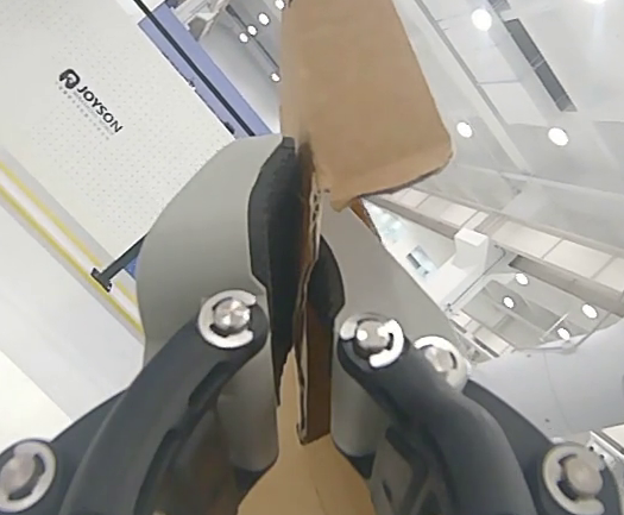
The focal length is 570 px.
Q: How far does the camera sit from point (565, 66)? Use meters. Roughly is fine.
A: 5.0
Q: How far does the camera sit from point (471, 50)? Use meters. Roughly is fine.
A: 5.9
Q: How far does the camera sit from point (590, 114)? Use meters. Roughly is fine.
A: 5.3
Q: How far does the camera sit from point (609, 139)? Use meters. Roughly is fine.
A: 5.4
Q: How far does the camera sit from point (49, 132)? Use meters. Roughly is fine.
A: 2.8
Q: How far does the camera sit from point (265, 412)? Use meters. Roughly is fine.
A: 0.1
